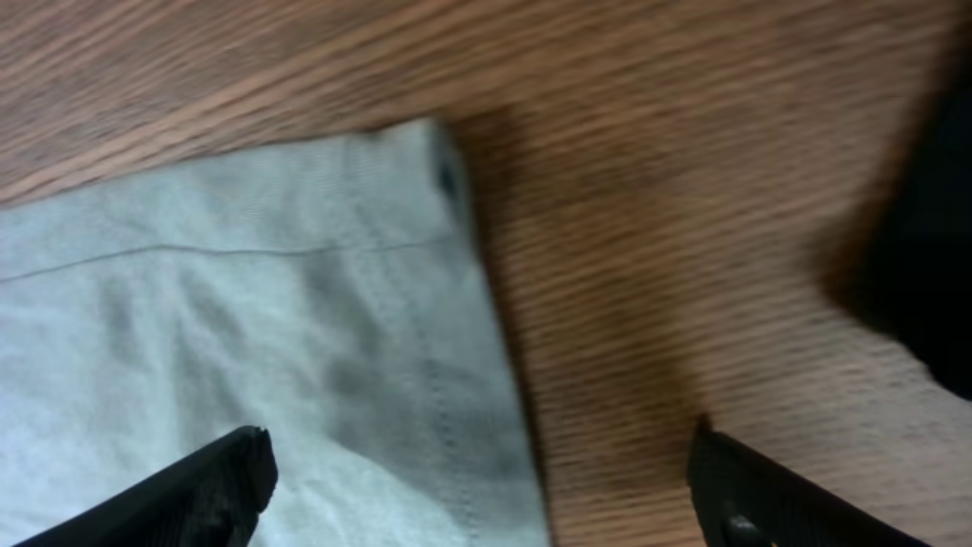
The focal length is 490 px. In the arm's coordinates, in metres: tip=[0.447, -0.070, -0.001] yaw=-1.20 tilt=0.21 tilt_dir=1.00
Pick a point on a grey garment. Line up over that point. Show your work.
Grey garment: pixel (245, 287)
Where the gripper would land: (486, 427)
Error right in the image ≈ -0.051 m
Error up in the image ≈ 0.028 m
Image right, in the arm's axes = (cos(yaw), sin(yaw)) = (cos(-1.20), sin(-1.20)) = (0.362, -0.932)
Image up, in the arm's axes = (-sin(yaw), cos(yaw)) = (0.932, 0.362)
Move = error right * image right + error up * image up = -0.051 * (0.362, -0.932) + 0.028 * (0.932, 0.362) = (0.008, 0.058) m
Goal = tip + move = (0.447, -0.070) + (0.008, 0.058) = (0.455, -0.012) m
Distance to move = sqrt(0.008^2 + 0.058^2) = 0.059 m
Lined up before moving (within 0.02 m)? 0.059 >= 0.02, so no
